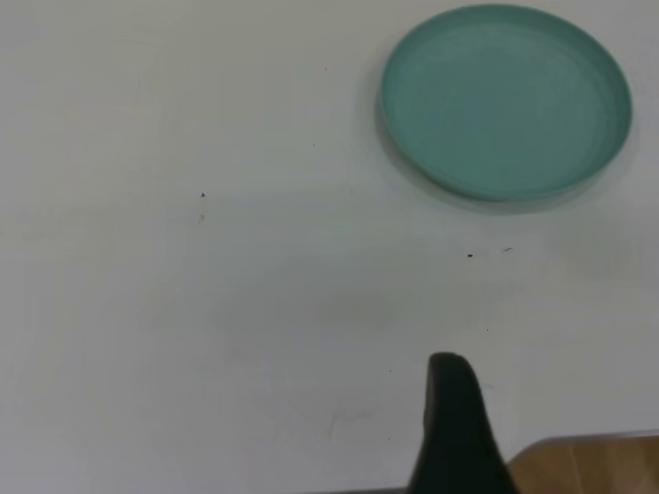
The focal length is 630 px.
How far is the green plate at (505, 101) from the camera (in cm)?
50.1
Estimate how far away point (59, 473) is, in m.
0.41
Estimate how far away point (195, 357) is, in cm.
44.0
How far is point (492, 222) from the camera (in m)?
0.48
